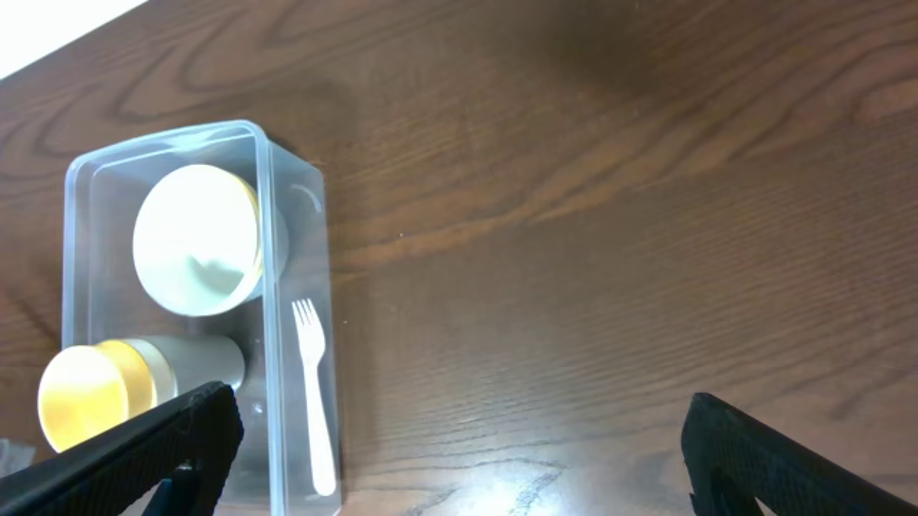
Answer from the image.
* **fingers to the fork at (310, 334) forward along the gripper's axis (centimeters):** 23.1
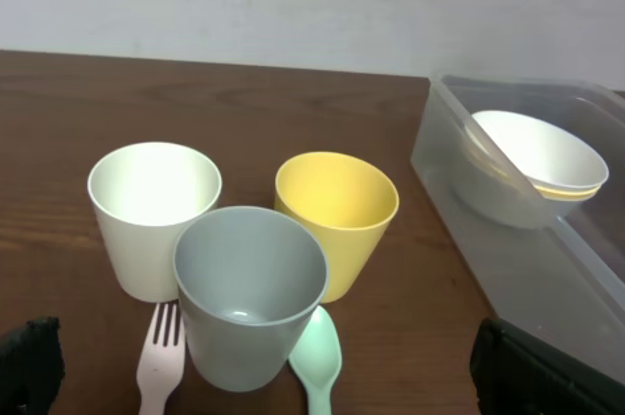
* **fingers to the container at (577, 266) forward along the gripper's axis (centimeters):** 10.9
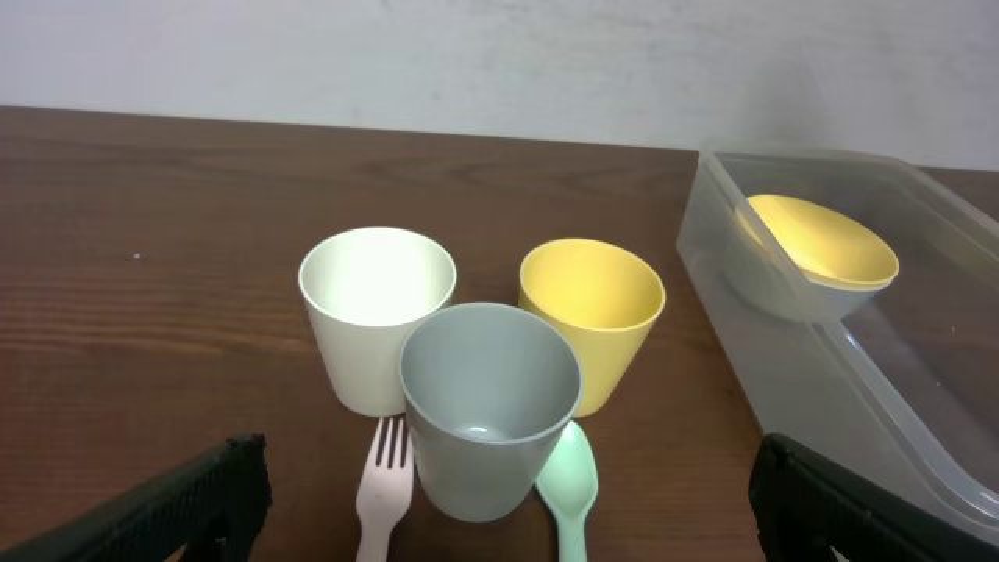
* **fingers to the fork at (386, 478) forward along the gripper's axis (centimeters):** 11.2
